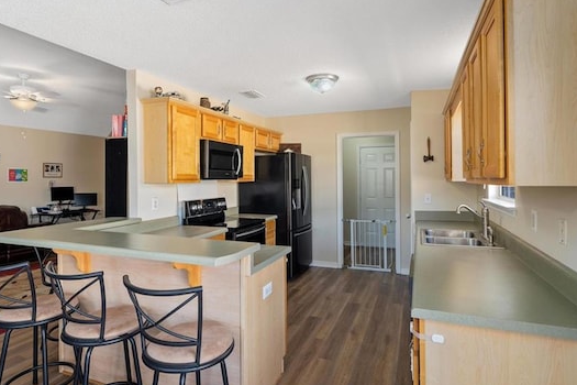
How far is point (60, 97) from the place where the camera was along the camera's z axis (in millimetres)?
5341

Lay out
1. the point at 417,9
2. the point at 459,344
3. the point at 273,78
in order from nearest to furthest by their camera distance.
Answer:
the point at 459,344 → the point at 417,9 → the point at 273,78

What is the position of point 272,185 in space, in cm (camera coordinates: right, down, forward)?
(-24, -11, 470)

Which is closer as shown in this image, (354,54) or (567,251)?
(567,251)

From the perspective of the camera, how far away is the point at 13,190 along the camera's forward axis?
6.19m

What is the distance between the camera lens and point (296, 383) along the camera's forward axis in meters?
2.31

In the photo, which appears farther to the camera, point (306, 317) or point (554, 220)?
point (306, 317)

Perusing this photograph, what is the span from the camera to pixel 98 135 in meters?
7.74

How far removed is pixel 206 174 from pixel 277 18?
1.91 meters

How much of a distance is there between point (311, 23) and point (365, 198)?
190 inches

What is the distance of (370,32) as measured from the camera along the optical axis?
2247 millimetres

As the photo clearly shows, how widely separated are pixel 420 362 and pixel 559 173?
2.97 ft

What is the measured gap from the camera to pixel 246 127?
4.31 m

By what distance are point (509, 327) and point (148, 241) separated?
73.2 inches

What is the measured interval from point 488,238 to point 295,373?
1915mm

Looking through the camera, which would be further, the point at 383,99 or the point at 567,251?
the point at 383,99

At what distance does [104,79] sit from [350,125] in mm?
3564

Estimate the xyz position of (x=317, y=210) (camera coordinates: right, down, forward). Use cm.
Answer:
(47, 28, 531)

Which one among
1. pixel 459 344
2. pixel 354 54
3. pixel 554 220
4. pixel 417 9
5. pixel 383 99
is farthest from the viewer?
pixel 383 99

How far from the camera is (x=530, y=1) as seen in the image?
114 centimetres

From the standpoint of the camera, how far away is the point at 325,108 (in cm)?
482

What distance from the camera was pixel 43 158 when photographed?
6.68 m

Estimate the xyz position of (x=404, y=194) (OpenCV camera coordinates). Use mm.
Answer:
(1722, 16, 4808)
